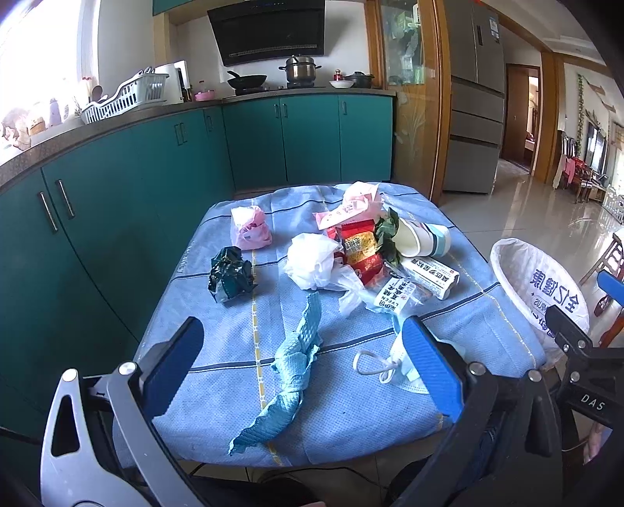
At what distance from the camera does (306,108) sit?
4.894 feet

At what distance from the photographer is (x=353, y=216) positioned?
1.072ft

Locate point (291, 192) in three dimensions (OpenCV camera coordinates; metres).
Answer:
(-0.027, -0.137, 0.555)

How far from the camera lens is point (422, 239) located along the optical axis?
28.5cm

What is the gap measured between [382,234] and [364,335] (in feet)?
0.427

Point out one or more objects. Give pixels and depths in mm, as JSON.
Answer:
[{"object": "blue woven cloth", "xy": [351, 398], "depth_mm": 189}, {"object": "crumpled white plastic bag", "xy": [312, 261], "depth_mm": 276}, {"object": "glossy red snack wrapper", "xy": [361, 250], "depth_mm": 318}, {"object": "dark green foil wad", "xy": [230, 275], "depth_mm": 278}, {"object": "twisted teal crepe wipe", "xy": [293, 363], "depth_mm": 199}, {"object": "pink bag", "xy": [250, 228], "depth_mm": 370}]

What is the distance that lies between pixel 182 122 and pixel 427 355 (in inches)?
48.36

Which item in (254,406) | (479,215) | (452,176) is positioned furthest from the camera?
(452,176)

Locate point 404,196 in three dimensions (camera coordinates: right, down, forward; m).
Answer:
(0.245, -0.131, 0.529)

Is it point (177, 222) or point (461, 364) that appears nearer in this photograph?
point (461, 364)

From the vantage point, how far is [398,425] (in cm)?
16.0

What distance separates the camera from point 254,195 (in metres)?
1.799

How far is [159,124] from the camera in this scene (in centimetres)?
72.2

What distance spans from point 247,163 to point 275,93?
581 mm

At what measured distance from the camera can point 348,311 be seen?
267mm

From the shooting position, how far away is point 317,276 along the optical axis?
0.277 meters

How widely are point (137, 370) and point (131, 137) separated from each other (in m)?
0.811

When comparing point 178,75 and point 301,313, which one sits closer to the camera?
point 301,313
